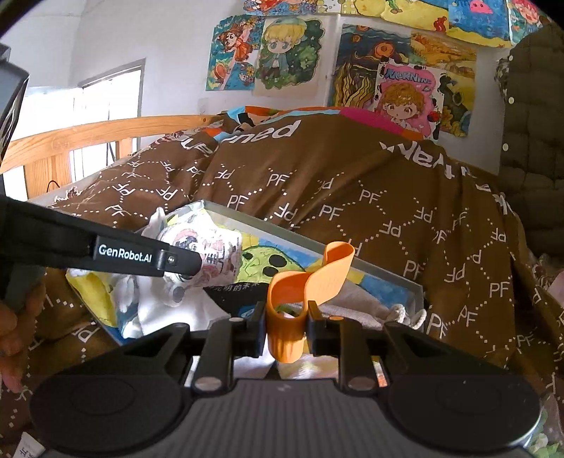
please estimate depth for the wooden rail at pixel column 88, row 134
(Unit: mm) 422 millimeters, roughly.
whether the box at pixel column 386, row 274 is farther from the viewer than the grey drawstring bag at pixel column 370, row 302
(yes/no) Yes
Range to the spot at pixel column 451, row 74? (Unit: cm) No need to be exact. The depth is 63 centimeters.
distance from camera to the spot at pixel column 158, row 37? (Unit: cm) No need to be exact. The camera is 95 centimeters from the spot at pixel column 158, row 37.
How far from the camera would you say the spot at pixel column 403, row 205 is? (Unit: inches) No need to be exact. Depth: 16 inches.
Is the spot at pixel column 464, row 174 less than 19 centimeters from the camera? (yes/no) No
